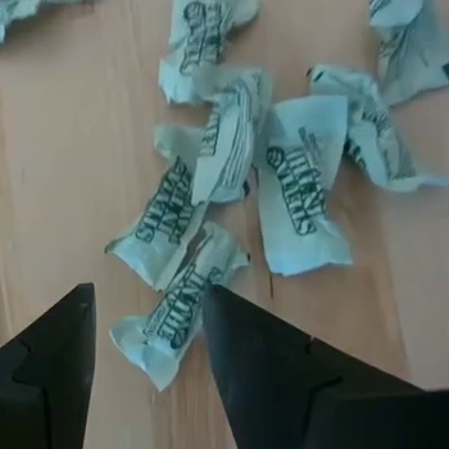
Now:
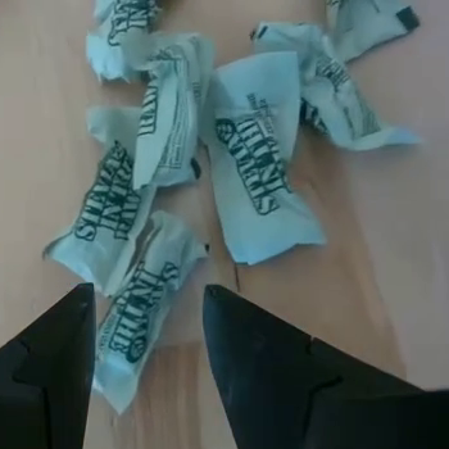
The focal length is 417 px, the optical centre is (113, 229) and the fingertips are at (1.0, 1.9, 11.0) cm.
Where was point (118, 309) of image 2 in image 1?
[168, 303]
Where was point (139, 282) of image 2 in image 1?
[188, 282]
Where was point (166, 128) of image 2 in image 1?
[224, 153]
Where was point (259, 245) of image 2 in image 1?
[295, 260]
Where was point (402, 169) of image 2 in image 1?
[430, 208]
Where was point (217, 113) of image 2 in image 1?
[270, 142]
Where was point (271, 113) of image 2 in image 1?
[318, 147]
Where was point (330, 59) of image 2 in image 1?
[376, 106]
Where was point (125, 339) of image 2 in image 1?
[171, 328]
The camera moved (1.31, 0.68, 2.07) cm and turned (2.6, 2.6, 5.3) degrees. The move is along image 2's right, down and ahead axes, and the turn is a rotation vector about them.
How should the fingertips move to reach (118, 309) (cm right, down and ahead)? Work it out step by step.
In image 1: (168, 303)
Lens distortion: small
With the camera's turn undone = (168, 303) rotated by (-2.6, -2.6, -5.3) degrees = (157, 318)
Shift in x = 157 - 118 = 39 px
Pixels from centre = 157 - 113 = 44 px
Depth = (focal length * move right - pixels from centre * move ahead) / shift = (417 * 1.31 - 44 * 2.07) / 39 = (546.27 - 91.08) / 39 = 455.19 / 39 = 11.7 cm
Right of the camera = (x - centre x) * depth / focal length = (118 - 113) * 11.7 / 417 = 0.1 cm
Down from the camera = (y - centre y) * depth / focal length = (309 - 229) * 11.7 / 417 = 2.2 cm
Offset = (right, down, depth) - fingertips = (0.1, 2.2, 11.7) - (1.0, 1.9, 11.0) = (-0.9, 0.3, 0.7) cm
Between the fingers? maybe
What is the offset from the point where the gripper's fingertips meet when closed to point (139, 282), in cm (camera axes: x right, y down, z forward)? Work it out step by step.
In image 1: (188, 282)
Lens distortion: small
With the camera's turn undone = (188, 282) rotated by (-2.6, -2.6, -5.3) degrees = (174, 295)
Shift in x = 174 - 139 = 35 px
Pixels from centre = 174 - 113 = 61 px
Depth = (focal length * move right - pixels from centre * move ahead) / shift = (417 * 1.31 - 61 * 2.07) / 35 = (546.27 - 126.27) / 35 = 420 / 35 = 12.0 cm
Right of the camera = (x - centre x) * depth / focal length = (139 - 113) * 12.0 / 417 = 0.7 cm
Down from the camera = (y - centre y) * depth / focal length = (282 - 229) * 12.0 / 417 = 1.5 cm
Offset = (right, down, depth) - fingertips = (0.7, 1.5, 12.0) - (1.0, 1.9, 11.0) = (-0.3, -0.4, 1.0) cm
Between the fingers? maybe
